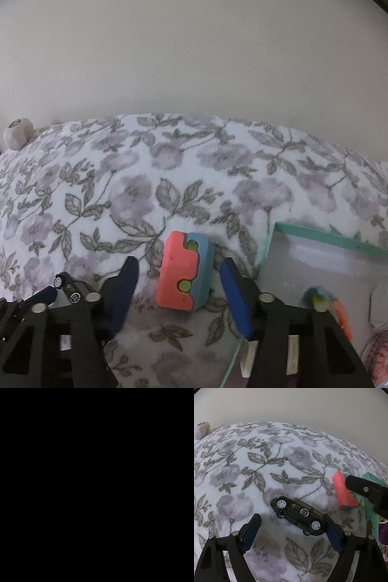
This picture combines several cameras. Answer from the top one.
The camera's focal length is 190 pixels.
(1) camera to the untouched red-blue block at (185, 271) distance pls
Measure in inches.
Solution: Around 5.8 in.
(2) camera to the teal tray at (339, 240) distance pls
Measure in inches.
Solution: Around 5.6 in.
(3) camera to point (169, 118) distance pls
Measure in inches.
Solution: Around 13.2 in.
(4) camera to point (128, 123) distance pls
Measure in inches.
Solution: Around 13.7 in.
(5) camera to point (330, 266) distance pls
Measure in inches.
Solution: Around 5.8 in.
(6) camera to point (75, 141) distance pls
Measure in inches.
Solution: Around 13.6 in.
